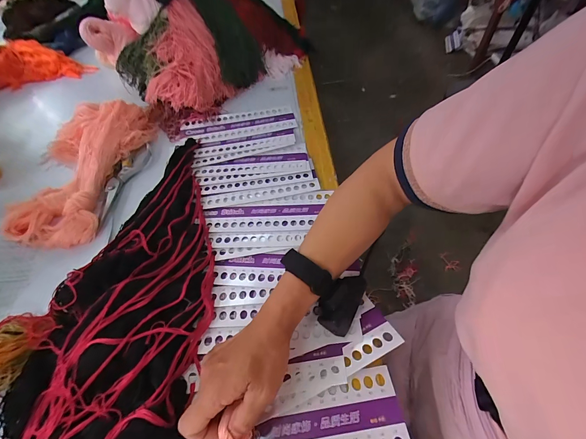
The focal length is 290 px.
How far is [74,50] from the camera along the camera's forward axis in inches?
37.63

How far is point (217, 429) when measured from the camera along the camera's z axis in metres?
0.274

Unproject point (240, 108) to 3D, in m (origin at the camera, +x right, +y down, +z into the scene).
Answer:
(-0.121, -0.255, 0.668)

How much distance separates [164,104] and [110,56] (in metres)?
0.208

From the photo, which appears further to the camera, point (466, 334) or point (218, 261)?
point (218, 261)

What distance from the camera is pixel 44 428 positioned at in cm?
29.1

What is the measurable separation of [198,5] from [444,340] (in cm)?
79.5

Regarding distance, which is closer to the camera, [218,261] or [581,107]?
[581,107]

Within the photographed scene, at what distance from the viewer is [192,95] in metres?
0.629

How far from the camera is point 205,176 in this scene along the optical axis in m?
0.530

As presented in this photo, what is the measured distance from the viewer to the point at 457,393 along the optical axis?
310 mm

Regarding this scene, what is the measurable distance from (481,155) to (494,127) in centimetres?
2.2

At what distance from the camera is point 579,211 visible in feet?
0.554

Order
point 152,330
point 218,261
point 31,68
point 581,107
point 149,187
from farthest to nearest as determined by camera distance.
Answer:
point 31,68, point 149,187, point 218,261, point 152,330, point 581,107

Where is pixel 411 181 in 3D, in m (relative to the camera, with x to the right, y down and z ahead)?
(0.117, -0.037, 0.287)

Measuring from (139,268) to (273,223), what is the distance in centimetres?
19.5

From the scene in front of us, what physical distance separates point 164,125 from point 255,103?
0.208 metres

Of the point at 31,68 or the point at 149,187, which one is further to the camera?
the point at 31,68

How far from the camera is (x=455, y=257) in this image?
44.20 inches

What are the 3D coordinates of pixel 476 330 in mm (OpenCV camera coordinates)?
(144, 87, 226)

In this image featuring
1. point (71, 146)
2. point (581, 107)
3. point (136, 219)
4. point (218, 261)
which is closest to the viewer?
point (581, 107)

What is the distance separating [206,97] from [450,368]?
2.175 feet

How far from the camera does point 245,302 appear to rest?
377 millimetres
